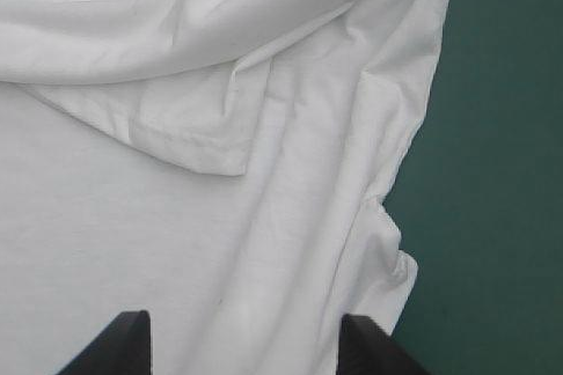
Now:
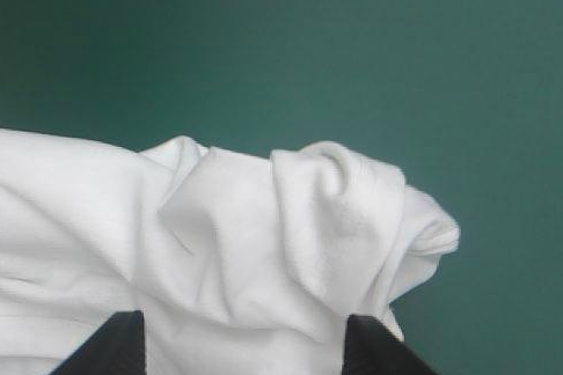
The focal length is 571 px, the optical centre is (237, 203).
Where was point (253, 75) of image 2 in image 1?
out of view
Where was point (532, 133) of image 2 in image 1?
out of view
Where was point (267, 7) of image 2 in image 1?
out of view
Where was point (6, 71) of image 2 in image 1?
out of view
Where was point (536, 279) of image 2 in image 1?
out of view
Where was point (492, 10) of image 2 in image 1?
out of view
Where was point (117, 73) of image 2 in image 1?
out of view
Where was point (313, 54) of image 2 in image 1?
out of view
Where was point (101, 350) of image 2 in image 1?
on the gripper
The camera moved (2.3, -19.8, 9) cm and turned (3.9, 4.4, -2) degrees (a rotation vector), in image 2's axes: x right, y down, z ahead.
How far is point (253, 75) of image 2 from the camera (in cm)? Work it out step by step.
Match in image 1: out of view, so can't triangulate
Estimated depth ≈ 28.9 cm
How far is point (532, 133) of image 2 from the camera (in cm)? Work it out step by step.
Match in image 1: out of view, so can't triangulate
Estimated depth ≈ 26.8 cm
